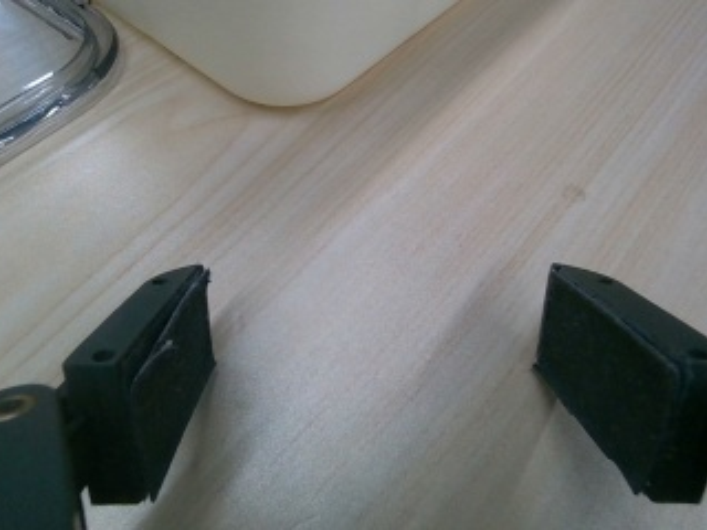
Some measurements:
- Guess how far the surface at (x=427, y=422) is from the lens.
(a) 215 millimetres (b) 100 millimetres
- (b) 100 millimetres
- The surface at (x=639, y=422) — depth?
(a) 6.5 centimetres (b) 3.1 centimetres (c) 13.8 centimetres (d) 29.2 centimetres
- (a) 6.5 centimetres
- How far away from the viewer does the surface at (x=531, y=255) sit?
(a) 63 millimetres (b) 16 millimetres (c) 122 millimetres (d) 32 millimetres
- (c) 122 millimetres
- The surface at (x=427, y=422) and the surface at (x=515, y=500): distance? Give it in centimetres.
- 2.1 centimetres
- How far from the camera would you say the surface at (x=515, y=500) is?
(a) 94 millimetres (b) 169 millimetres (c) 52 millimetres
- (a) 94 millimetres
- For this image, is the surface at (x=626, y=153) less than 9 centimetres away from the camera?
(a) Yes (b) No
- (b) No
